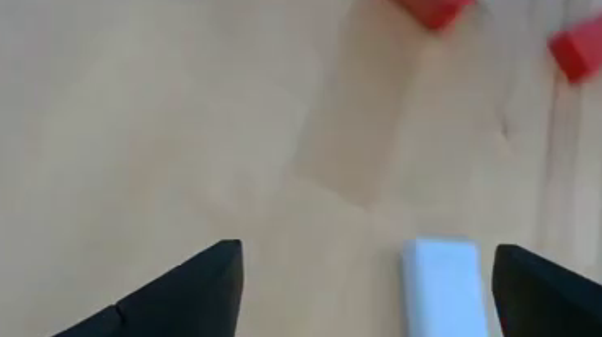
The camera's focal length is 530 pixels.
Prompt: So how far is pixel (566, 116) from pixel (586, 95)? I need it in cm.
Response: ~3.1 cm

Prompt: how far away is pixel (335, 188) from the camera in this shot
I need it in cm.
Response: ~24.6 cm

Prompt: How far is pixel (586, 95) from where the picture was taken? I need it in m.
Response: ~0.345 m

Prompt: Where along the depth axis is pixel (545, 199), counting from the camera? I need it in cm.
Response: ~29.8 cm

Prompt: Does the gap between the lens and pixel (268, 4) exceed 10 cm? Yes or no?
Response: Yes

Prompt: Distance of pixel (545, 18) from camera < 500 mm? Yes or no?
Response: Yes

